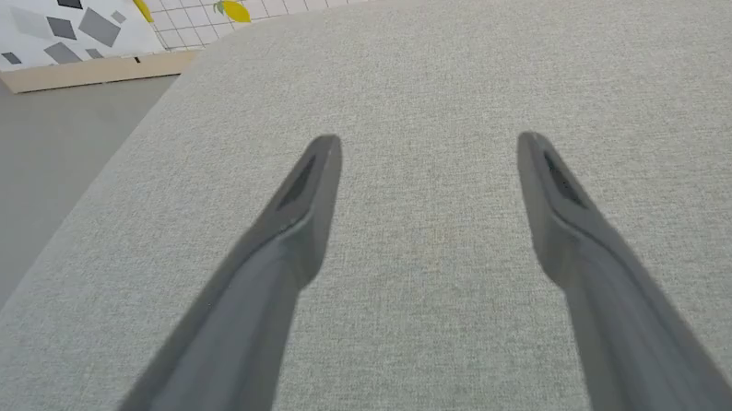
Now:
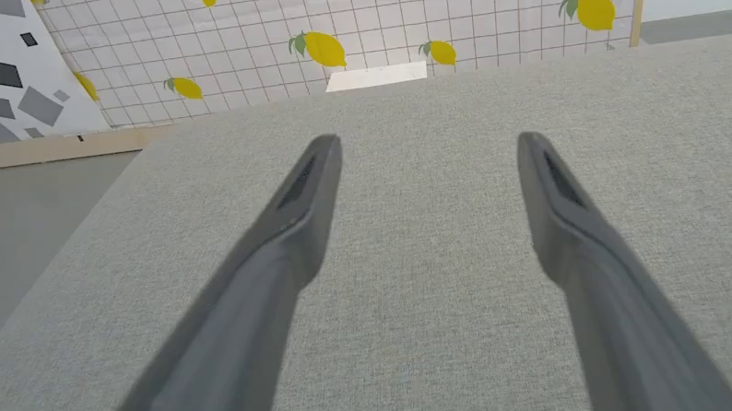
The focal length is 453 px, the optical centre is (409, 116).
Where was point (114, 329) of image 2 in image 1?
[188, 187]
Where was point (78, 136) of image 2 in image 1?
[135, 58]
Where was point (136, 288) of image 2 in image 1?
[205, 156]
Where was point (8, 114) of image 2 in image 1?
[70, 35]
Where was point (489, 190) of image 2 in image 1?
[537, 75]
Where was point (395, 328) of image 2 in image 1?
[444, 185]
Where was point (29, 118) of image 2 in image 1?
[90, 39]
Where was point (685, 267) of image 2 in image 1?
[730, 141]
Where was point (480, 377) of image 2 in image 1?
[523, 224]
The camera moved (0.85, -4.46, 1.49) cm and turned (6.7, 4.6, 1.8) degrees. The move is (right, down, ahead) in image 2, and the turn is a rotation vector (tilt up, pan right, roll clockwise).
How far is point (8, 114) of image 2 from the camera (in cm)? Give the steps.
Same point in image 1: (70, 35)
Lens distortion: too large to triangulate
Depth by eye ~ 107.1 cm
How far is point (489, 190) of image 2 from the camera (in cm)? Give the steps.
Same point in image 1: (537, 75)
Lens distortion: small
With the camera's turn undone = (537, 75) rotated by (-6.7, -4.6, -1.8) degrees = (498, 125)
Parallax in y = 125 - 190 = -65 px
Pixels from centre = 125 - 116 = 9 px
Depth = (focal length * move down - pixels from centre * move ahead) / parallax = (453 * (-4.46) - 9 * 1.49) / (-65) = (-2020.38 - 13.41) / (-65) = -2033.79 / (-65) = 31.3 cm
